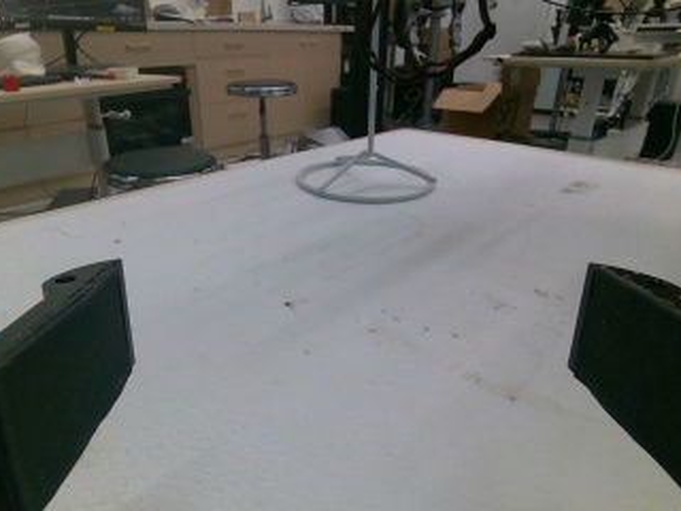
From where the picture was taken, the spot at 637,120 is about two hundred forty-six centimetres away.
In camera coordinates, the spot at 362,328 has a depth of twenty-four centimetres.
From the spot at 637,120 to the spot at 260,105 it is one hundred ninety-one centimetres.
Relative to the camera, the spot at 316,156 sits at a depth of fifty-six centimetres.
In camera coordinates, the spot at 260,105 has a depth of two hundred centimetres.
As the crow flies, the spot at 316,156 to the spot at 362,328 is thirty-six centimetres.
